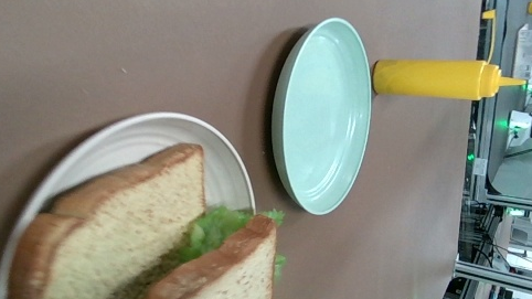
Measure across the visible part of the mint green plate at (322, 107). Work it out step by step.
Physical size ≈ 19.3 cm
Edge pixels: (311, 212), (331, 19)
Apparent size = sqrt((331 - 311)^2 + (212 - 19)^2) = 194 px
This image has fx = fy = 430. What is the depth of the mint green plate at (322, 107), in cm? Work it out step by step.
Distance from the camera = focal length * physical size / apparent size = 430 * 19.3 / 194 = 42.8 cm
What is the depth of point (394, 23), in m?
0.629
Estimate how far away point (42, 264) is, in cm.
18.8
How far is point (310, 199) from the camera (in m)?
0.453
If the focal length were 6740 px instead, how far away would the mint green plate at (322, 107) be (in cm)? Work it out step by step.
Distance from the camera = focal length * physical size / apparent size = 6740 * 19.3 / 194 = 670.5 cm
